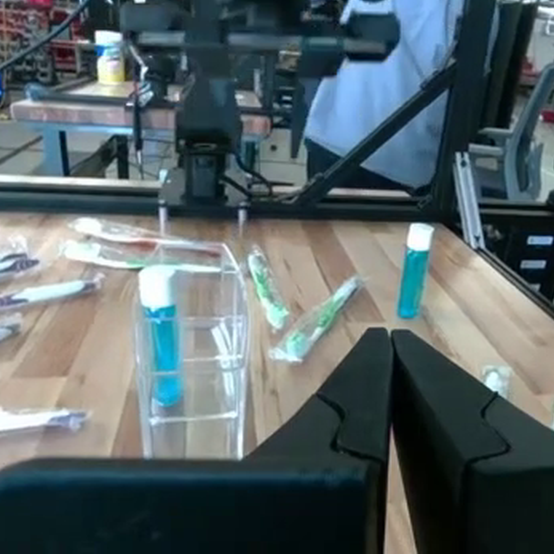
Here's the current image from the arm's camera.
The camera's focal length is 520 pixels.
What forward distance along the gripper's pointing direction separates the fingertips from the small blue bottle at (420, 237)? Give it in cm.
40.6 centimetres
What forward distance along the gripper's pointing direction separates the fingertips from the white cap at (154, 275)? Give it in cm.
23.9 centimetres
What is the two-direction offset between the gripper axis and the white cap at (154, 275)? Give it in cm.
Left by 14.1 centimetres / down by 7.0 centimetres
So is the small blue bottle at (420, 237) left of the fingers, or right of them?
Right
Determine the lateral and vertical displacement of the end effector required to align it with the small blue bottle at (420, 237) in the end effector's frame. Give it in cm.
Right by 6.9 centimetres / down by 9.0 centimetres
